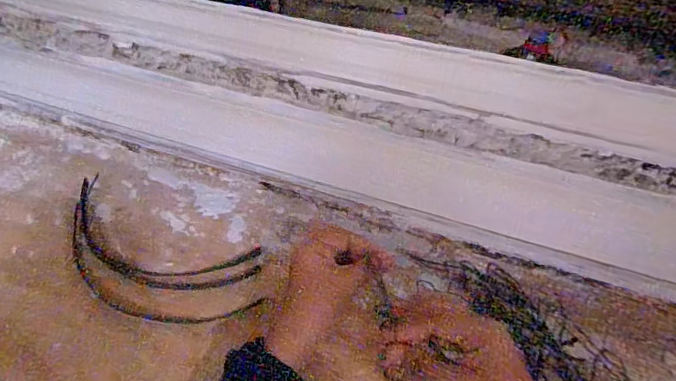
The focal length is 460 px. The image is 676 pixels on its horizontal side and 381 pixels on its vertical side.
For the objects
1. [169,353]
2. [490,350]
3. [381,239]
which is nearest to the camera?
[169,353]

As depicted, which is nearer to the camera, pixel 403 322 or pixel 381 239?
pixel 403 322

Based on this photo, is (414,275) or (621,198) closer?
(414,275)

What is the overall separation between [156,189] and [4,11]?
479 millimetres

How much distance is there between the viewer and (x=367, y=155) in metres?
0.606

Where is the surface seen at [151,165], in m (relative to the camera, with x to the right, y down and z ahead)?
(-0.241, -0.032, 0.567)

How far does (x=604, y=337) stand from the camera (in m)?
0.483

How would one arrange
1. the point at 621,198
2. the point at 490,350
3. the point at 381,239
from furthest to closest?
the point at 621,198
the point at 381,239
the point at 490,350

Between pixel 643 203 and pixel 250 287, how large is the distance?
47.0 centimetres

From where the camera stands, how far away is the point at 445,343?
47.1cm

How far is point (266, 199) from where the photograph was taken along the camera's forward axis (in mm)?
554

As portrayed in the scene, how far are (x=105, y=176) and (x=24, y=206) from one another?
96mm

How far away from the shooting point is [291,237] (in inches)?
20.51

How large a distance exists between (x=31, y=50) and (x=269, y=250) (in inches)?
20.08

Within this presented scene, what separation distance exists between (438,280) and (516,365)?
98 millimetres

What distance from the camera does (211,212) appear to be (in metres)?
0.532

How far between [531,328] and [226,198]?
0.343 meters

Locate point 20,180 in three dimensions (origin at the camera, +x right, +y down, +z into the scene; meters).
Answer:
(-0.393, -0.011, 0.524)

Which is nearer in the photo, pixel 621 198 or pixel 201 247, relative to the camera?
pixel 201 247

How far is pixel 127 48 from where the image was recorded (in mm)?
672

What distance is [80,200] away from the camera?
1.687 feet

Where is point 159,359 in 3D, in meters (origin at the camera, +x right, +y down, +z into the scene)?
(-0.167, 0.157, 0.423)

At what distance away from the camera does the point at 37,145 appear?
21.96 inches
